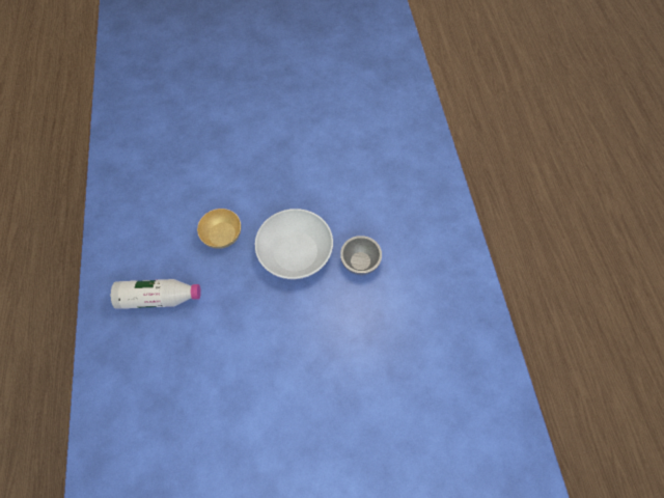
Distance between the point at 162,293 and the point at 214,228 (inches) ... 8
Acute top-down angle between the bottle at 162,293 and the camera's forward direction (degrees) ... 89
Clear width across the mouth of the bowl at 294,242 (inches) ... 6
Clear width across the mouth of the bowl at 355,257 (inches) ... 3
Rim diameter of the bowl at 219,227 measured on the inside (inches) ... 4
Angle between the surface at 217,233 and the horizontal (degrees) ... 0
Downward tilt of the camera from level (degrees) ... 64
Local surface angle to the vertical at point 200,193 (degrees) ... 90
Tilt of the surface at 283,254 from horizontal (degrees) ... 0
